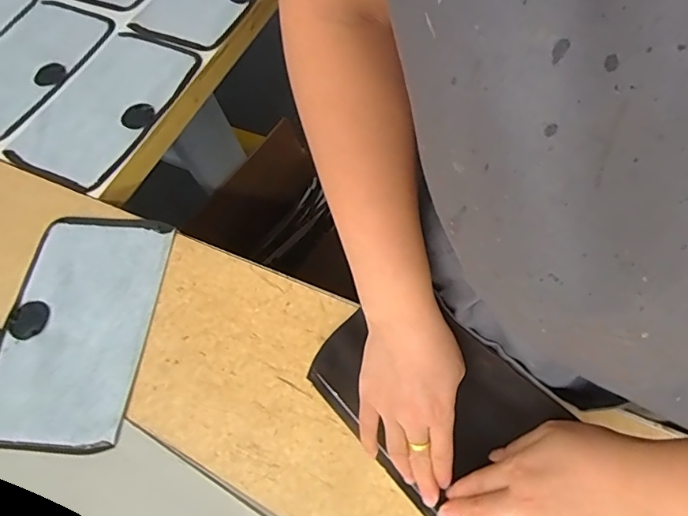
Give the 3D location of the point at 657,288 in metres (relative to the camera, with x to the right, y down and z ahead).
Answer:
(0.096, 0.009, 0.139)

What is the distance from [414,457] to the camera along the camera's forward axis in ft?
1.170

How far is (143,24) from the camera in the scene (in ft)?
2.157

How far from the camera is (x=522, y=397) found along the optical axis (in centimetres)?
35.5

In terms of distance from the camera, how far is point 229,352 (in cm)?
45.4

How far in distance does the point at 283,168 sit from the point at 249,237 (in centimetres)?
18.4

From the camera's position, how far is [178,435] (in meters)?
0.428

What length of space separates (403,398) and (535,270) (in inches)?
7.71

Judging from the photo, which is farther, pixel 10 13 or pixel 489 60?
pixel 10 13

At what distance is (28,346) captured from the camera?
480 millimetres

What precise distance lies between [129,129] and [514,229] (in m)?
0.528

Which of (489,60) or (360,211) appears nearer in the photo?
(489,60)

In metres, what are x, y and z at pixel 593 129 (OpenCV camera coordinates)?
(0.074, -0.038, 0.137)

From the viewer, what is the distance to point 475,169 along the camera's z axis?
6.88 inches

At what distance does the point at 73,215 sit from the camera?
0.534 meters

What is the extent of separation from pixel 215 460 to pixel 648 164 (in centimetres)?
39.8

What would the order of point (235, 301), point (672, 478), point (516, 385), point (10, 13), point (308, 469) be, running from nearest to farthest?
1. point (672, 478)
2. point (516, 385)
3. point (308, 469)
4. point (235, 301)
5. point (10, 13)

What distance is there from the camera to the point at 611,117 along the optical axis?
0.131 meters

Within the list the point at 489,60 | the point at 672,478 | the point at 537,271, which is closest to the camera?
the point at 489,60

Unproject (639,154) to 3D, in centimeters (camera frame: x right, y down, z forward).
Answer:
(8.2, -2.9, 12.7)

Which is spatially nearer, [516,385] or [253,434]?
[516,385]

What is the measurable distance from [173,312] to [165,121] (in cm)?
24.5

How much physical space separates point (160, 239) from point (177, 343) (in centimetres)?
11.0
